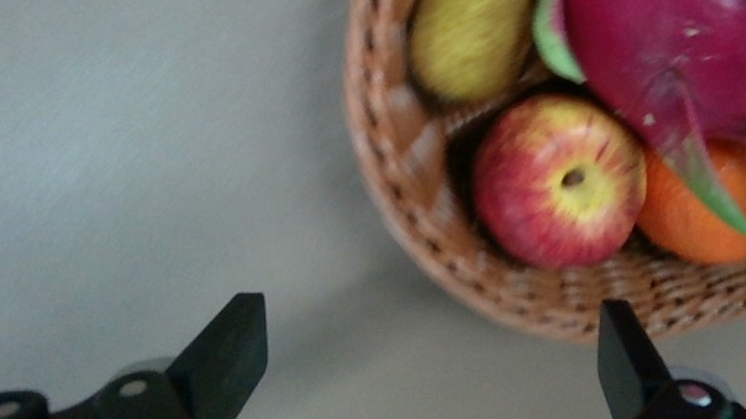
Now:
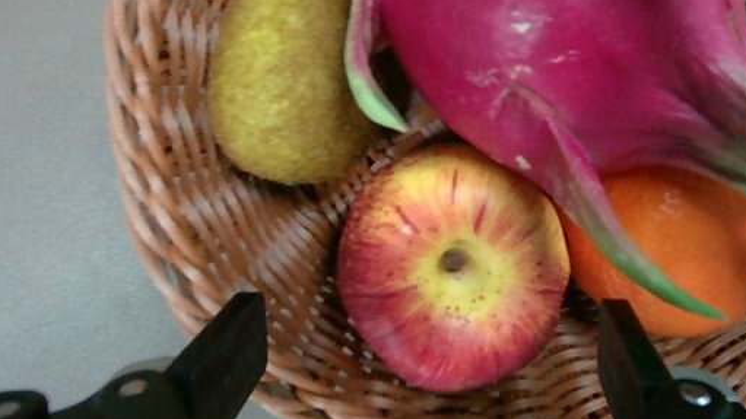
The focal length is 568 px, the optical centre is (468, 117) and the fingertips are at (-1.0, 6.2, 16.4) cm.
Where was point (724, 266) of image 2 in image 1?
out of view
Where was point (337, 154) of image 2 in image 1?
[501, 85]
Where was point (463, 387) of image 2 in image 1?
[559, 266]
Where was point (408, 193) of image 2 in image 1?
[556, 124]
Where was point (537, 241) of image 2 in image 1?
[634, 175]
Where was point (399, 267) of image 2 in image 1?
[541, 174]
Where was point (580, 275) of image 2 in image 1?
[648, 206]
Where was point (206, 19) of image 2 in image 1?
out of view
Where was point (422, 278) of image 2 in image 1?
[554, 185]
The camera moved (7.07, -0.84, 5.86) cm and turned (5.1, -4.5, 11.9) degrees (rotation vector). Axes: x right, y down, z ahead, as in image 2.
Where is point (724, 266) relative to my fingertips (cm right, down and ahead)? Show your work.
In image 1: out of view, so can't triangulate
Estimated depth ≈ 16.3 cm
Right of the camera = (x - centre x) * depth / focal length = (724 - 468) * 16.3 / 568 = 7.3 cm
Down from the camera = (y - centre y) * depth / focal length = (266 - 117) * 16.3 / 568 = 4.3 cm
From the fingertips = (right, down, depth) - fingertips = (7.3, 4.3, 16.3) - (-1.0, 6.2, 16.4) = (8.3, -1.9, -0.1) cm
Is that point where the fingertips would close? no
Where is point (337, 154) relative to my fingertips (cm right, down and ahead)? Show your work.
In image 1: (501, 85)
Lens distortion: small
Corrected for the turn = (501, 85) rotated by (-5.1, 4.5, -11.9) degrees = (544, 124)
Disparity in x = 544 - 337 = 207 px
Pixels from centre = 544 - 468 = 76 px
Depth = (focal length * move right - pixels from centre * move ahead) / disparity = (568 * 7.07 - 76 * 5.86) / 207 = (4015.76 - 445.36) / 207 = 3570.4 / 207 = 17.2 cm
Right of the camera = (x - centre x) * depth / focal length = (337 - 468) * 17.2 / 568 = -4.0 cm
Down from the camera = (y - centre y) * depth / focal length = (154 - 117) * 17.2 / 568 = 1.1 cm
From the fingertips = (right, down, depth) - fingertips = (-4.0, 1.1, 17.2) - (-1.0, 6.2, 16.4) = (-3.0, -5.1, 0.8) cm
Is that point where the fingertips would close? no
